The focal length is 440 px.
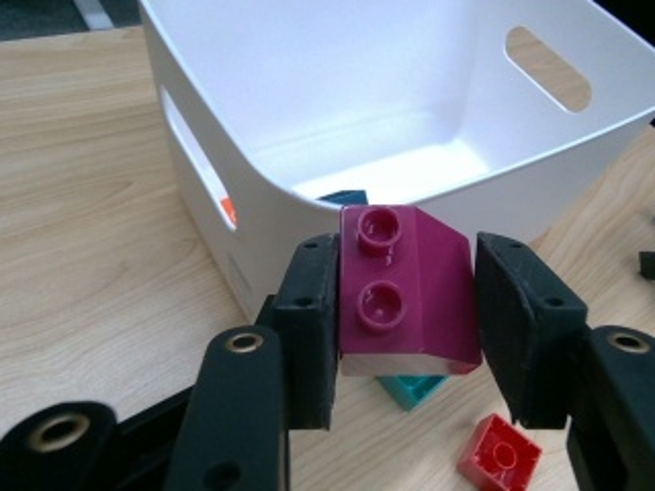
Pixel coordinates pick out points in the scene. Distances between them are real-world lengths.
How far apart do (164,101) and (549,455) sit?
0.287m

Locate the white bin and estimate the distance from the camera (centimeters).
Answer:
(412, 113), 39.2 centimeters

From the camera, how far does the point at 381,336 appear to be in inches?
3.43

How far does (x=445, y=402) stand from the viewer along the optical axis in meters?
0.259

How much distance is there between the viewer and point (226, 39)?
26.1 centimetres

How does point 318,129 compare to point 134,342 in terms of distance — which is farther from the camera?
point 318,129

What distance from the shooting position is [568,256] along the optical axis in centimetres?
34.2

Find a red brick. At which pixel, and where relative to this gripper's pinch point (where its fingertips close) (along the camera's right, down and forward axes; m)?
(498,453), offset (0.072, 0.106, 0.120)

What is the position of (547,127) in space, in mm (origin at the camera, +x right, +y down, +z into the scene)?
(163, -87, 315)

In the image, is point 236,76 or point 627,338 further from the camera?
point 236,76

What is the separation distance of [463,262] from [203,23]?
0.212 meters

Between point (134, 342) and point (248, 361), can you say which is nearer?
point (248, 361)

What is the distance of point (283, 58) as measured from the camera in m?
0.292

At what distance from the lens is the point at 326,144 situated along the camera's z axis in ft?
1.157

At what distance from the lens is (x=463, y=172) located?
0.369m

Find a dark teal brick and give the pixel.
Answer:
[344, 195]

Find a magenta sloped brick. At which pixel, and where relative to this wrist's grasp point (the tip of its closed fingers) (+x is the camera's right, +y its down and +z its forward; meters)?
[402, 287], offset (-0.004, 0.002, -0.020)

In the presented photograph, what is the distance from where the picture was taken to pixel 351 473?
230 millimetres

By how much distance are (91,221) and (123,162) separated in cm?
5.4

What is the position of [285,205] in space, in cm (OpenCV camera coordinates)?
(-1.3, -1.2, 14.0)

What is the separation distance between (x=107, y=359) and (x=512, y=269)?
0.750 feet
